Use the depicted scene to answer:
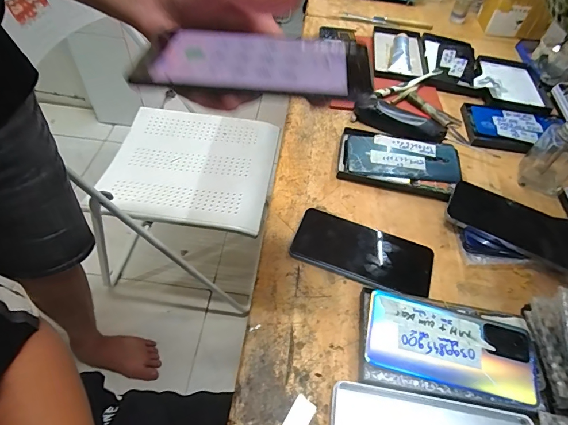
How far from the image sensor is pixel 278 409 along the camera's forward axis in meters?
0.330

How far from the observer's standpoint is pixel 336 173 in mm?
512

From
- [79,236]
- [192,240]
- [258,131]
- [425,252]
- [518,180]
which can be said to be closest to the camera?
[425,252]

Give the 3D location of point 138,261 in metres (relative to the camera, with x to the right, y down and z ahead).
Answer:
(-0.457, 0.154, 1.146)

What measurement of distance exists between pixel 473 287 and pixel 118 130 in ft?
4.725

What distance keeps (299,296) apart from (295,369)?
0.248 ft

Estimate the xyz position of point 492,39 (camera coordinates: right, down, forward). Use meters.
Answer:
(0.431, -0.357, 0.755)

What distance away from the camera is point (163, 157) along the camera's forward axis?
91.1 cm

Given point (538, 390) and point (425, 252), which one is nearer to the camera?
point (538, 390)

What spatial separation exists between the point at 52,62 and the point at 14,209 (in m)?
1.087

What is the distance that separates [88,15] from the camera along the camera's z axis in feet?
2.266

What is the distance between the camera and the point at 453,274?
17.01 inches

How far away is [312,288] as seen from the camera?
407mm

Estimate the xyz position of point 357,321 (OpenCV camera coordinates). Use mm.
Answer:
(78, 116, 387)

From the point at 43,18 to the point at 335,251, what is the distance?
2.243ft

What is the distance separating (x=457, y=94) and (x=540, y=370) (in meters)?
0.464

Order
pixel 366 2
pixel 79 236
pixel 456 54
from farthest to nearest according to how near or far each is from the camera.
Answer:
pixel 366 2, pixel 456 54, pixel 79 236

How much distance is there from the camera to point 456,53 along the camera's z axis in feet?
2.299

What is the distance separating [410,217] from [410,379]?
0.209 m

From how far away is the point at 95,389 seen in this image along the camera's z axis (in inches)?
17.29

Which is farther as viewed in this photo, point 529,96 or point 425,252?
point 529,96

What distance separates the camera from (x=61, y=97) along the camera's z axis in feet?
4.917

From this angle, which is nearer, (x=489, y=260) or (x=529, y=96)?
(x=489, y=260)
